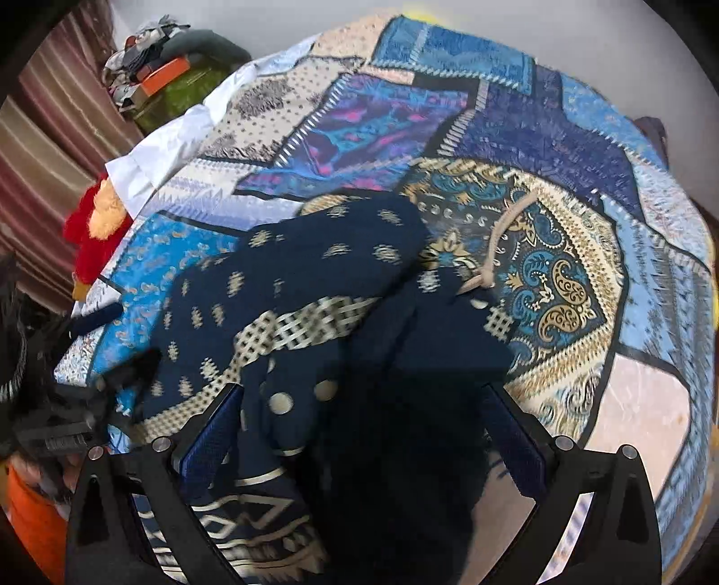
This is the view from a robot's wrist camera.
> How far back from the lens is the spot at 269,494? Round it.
around 8 cm
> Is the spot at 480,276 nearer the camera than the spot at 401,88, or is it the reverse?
the spot at 480,276
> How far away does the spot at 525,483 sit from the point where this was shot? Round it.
around 6 cm
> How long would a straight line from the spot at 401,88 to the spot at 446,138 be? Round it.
around 20 cm
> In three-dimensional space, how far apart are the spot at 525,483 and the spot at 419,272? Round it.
around 10 cm
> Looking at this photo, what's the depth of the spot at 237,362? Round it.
around 11 cm
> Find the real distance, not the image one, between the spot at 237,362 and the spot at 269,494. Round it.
around 6 cm
